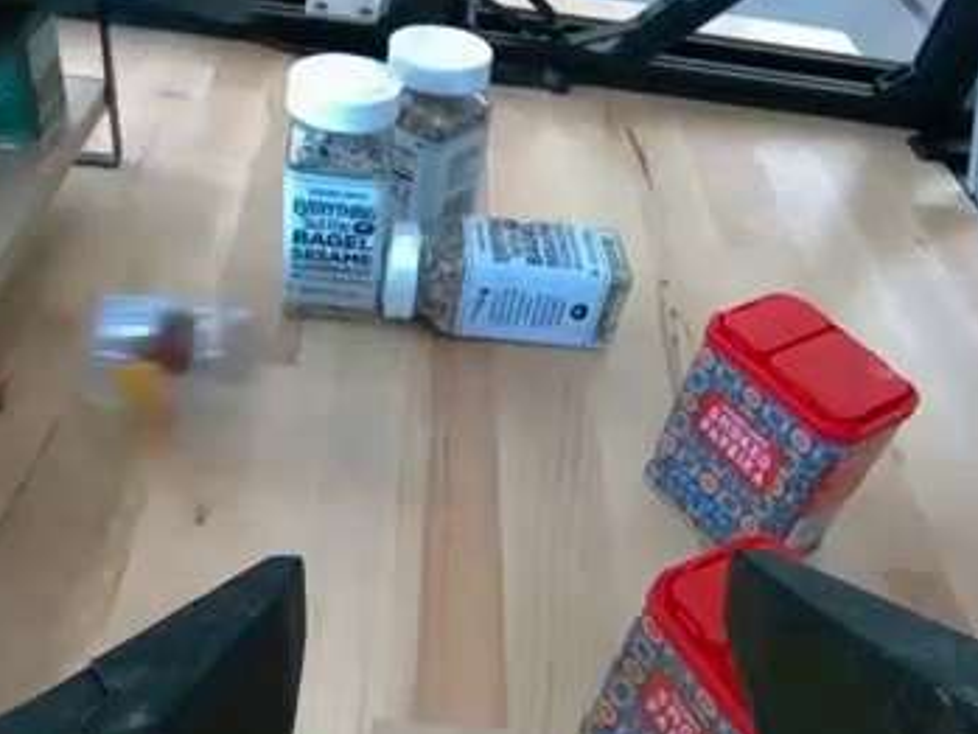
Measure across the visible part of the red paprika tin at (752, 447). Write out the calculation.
Real span ~ 9.0 cm
Endpoints: (695, 528), (838, 328)
Span in pixels = sqrt((838 - 695)**2 + (528 - 328)**2) = 246 px
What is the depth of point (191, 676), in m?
0.07
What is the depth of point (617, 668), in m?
0.26
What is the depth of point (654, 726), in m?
0.25
